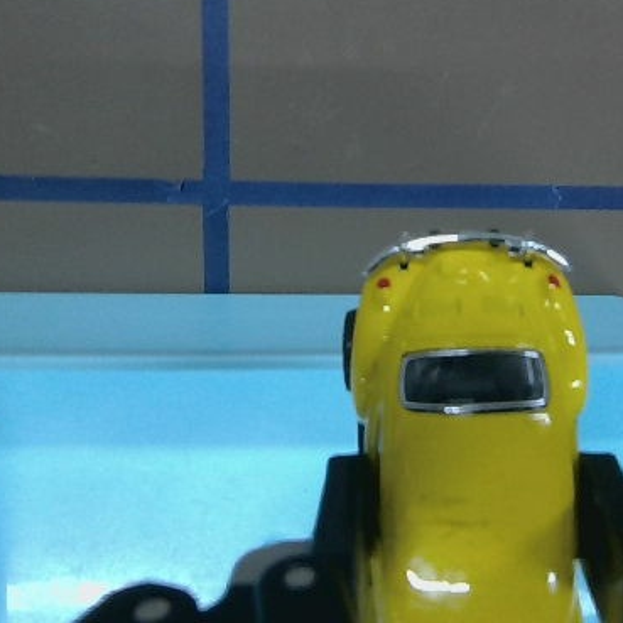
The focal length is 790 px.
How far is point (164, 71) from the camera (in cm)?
30.2
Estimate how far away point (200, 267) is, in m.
0.314
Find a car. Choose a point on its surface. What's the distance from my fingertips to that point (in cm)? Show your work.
Where the fingertips would meet: pixel (471, 500), depth ~ 16.0 cm
Car: pixel (465, 340), depth ~ 14.3 cm
Forward = object depth - fingertip depth = 14.3 - 16.0 = -1.7 cm
Right of the fingertips ~ -0.2 cm
Down from the fingertips ~ -3.5 cm
Distance = sqrt(forward**2 + right**2 + down**2) = sqrt((-1.7)**2 + (-0.2)**2 + (-3.5)**2) = 3.9 cm
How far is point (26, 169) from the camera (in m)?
0.303
